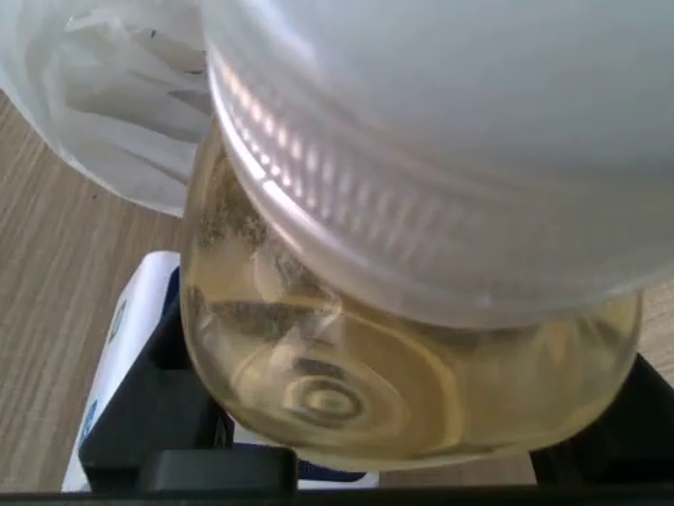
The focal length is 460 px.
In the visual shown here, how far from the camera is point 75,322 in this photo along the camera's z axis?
0.677ft

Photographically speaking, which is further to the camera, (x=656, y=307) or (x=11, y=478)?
(x=656, y=307)

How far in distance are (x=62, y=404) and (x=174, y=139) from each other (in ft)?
0.52

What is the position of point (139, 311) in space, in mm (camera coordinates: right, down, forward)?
(-74, 22, 169)

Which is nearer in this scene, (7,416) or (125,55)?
(7,416)

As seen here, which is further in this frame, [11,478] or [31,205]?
[31,205]

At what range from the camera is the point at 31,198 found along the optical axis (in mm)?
226

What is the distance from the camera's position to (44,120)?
0.780ft

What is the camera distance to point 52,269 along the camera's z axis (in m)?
0.21

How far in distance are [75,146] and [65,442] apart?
0.15 metres

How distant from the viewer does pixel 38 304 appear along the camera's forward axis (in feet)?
0.66

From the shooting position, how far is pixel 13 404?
0.18 m

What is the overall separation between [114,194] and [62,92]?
0.06 metres

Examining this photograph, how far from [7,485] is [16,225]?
116 mm

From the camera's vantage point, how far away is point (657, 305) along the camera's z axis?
1.016ft

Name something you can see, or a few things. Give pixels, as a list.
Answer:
- barcode scanner (127, 401)
- drink bottle (407, 380)

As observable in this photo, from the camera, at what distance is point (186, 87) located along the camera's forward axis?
307 mm

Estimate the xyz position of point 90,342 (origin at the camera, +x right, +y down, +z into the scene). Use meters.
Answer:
(-0.113, 0.041, 0.206)
